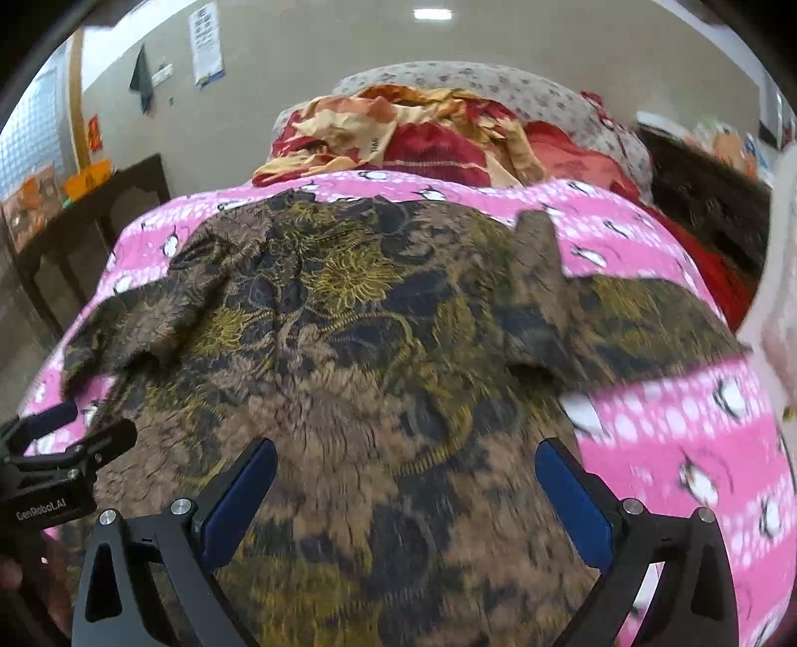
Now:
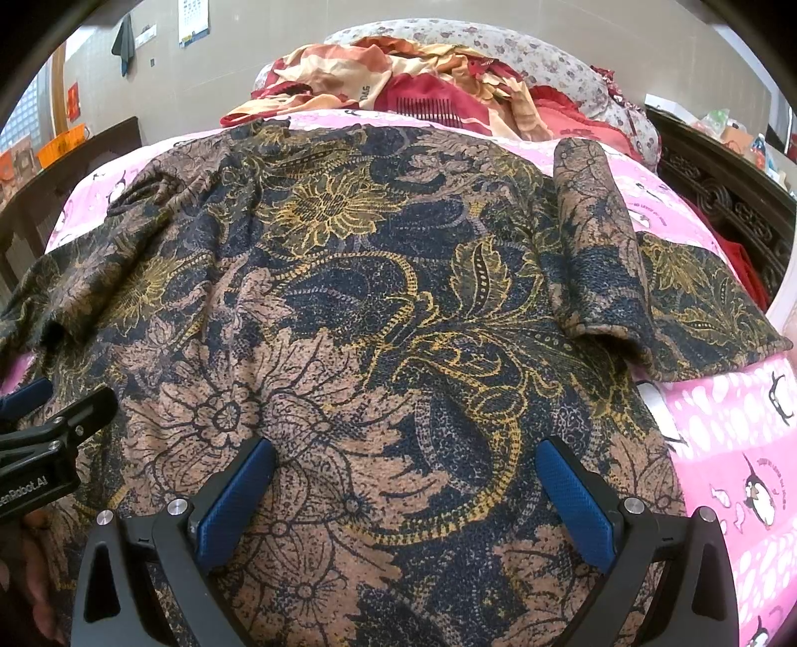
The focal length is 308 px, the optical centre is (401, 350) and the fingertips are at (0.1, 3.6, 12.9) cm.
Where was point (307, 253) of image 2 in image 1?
[341, 313]
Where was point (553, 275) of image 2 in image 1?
[500, 323]
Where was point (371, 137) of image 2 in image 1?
[380, 215]
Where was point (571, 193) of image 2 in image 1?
[515, 263]
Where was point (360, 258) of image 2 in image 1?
[376, 317]
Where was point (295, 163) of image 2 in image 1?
[326, 240]
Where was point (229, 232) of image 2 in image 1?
[282, 293]
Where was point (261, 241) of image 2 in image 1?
[308, 304]
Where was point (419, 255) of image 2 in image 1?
[413, 314]
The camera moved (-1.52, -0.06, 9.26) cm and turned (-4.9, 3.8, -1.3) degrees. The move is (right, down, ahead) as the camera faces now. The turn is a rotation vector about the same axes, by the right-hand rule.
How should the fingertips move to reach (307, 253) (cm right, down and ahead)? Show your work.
Match in image 1: (341, 313)
Lens distortion: too large to triangulate
Estimated depth ≈ 16.2 cm
Right of the camera ≈ -5.3 cm
Down from the camera ≈ -5.5 cm
Offset = (right, down, depth) - fingertips = (-5.3, -5.5, 16.2) - (0.1, 3.6, 12.9) = (-5.4, -9.1, 3.3) cm
Would the fingertips close on that exact spot? no
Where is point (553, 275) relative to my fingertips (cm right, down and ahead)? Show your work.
Match in image 1: (500, 323)
Lens distortion: too large to triangulate
Estimated depth ≈ 14.3 cm
Right of the camera ≈ 7.9 cm
Down from the camera ≈ -3.9 cm
Offset = (right, down, depth) - fingertips = (7.9, -3.9, 14.3) - (0.1, 3.6, 12.9) = (7.8, -7.5, 1.4) cm
Would the fingertips close on that exact spot? no
